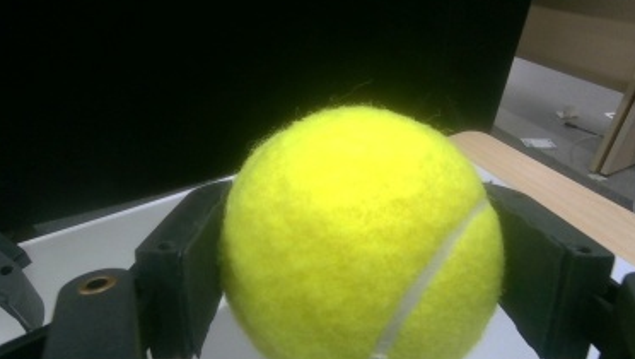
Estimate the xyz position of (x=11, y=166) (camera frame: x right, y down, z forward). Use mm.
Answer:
(-853, -36, 1027)

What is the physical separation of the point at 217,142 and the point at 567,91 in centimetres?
221.9

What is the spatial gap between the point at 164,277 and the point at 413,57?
1.349 m

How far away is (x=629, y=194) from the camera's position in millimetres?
1475

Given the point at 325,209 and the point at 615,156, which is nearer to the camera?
the point at 325,209

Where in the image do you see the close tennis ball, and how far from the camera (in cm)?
[359, 248], 6.3 cm

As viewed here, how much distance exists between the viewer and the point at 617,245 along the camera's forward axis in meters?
0.343

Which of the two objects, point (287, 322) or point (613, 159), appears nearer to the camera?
point (287, 322)

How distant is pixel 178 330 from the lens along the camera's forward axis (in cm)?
6.4

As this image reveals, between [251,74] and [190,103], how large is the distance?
0.656 ft

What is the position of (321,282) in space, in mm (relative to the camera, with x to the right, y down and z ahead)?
(1, 18, 65)

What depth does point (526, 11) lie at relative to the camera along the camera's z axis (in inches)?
44.06

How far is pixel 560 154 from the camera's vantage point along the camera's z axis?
1717 millimetres

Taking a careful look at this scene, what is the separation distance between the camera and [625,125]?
1415 mm

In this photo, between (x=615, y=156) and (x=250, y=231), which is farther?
(x=615, y=156)

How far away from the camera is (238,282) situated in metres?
0.076

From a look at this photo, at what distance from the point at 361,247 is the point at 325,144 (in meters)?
0.020

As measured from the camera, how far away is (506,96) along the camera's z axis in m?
2.274
